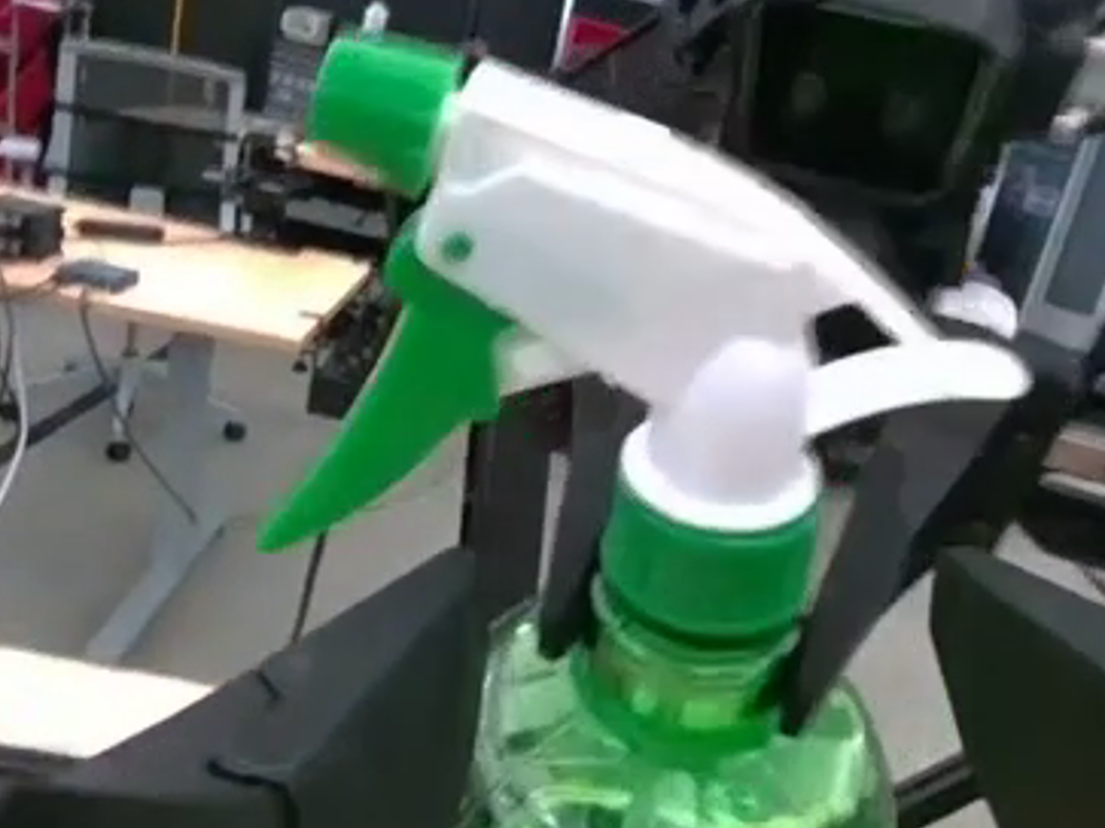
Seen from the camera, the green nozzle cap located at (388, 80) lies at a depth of 0.11 metres.
